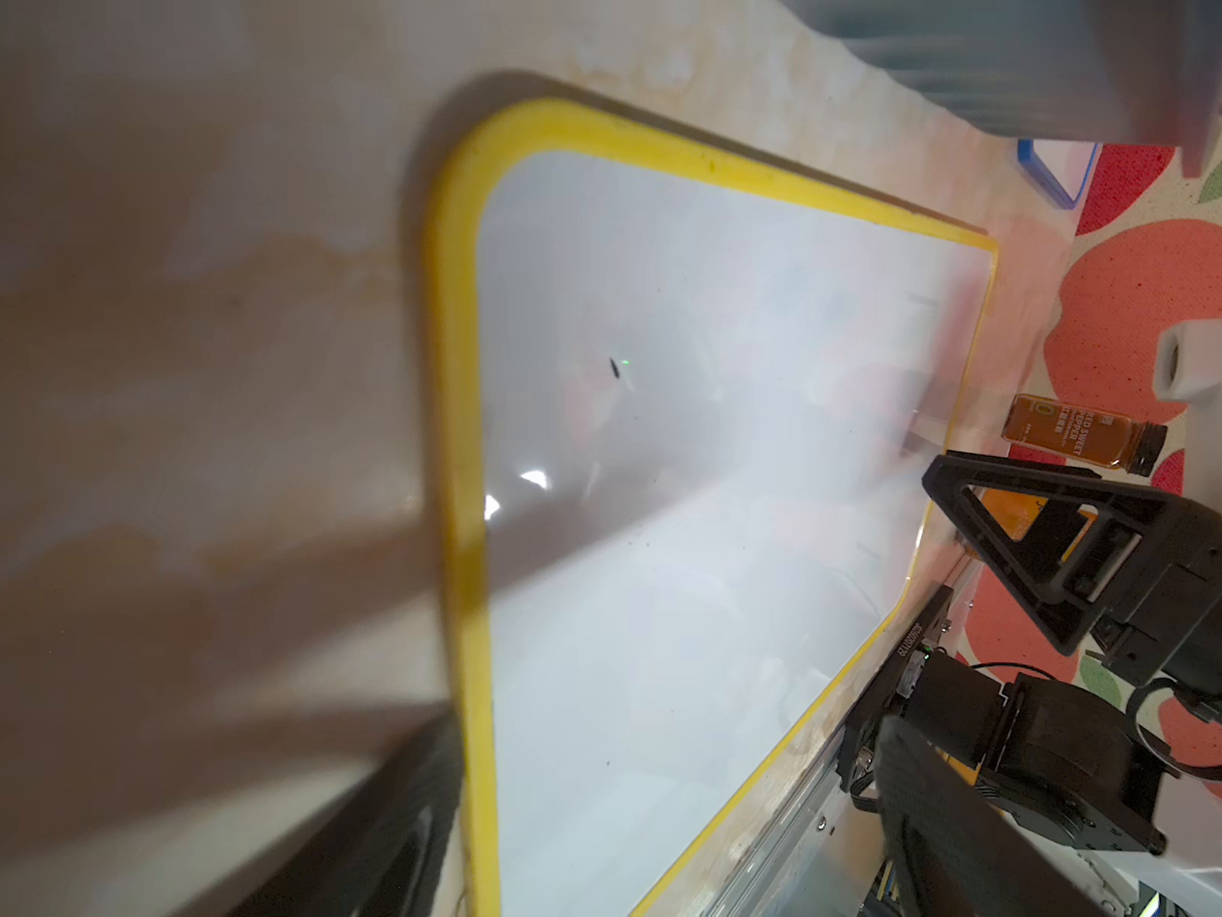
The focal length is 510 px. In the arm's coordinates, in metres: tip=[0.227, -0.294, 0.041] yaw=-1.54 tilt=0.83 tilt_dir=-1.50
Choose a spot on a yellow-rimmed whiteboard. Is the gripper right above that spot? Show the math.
Yellow-rimmed whiteboard: pixel (701, 326)
Where the gripper would land: (580, 659)
Gap right in the picture ≈ 0.035 m
Gap up in the picture ≈ 0.063 m
Picture right, in the arm's axes = (cos(yaw), sin(yaw)) = (cos(-1.54), sin(-1.54)) = (0.031, -1.000)
Picture up, in the arm's axes = (-sin(yaw), cos(yaw)) = (1.000, 0.031)
Move = gap right × picture right + gap up × picture up = 0.035 × (0.031, -1.000) + 0.063 × (1.000, 0.031) = (0.064, -0.033) m
Target = tip + move = (0.227, -0.294) + (0.064, -0.033) = (0.291, -0.327) m
Length of the move = √(0.064² + (-0.033)²) = 0.072 m
Lined up (within 0.02 m)? 0.072 ≥ 0.02, so no
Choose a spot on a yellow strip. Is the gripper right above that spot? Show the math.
Yellow strip: pixel (538, 125)
Where the gripper would land: (580, 659)
Gap right in the picture ≈ 0.000 m
Gap up in the picture ≈ 0.094 m
Picture right, in the arm's axes = (cos(yaw), sin(yaw)) = (cos(-1.54), sin(-1.54)) = (0.031, -1.000)
Picture up, in the arm's axes = (-sin(yaw), cos(yaw)) = (1.000, 0.031)
Move = gap right × picture right + gap up × picture up = 0.000 × (0.031, -1.000) + 0.094 × (1.000, 0.031) = (0.094, 0.003) m
Target = tip + move = (0.227, -0.294) + (0.094, 0.003) = (0.321, -0.291) m
Length of the move = √(0.094² + 0.003²) = 0.094 m
Lined up (within 0.02 m)? 0.094 ≥ 0.02, so no
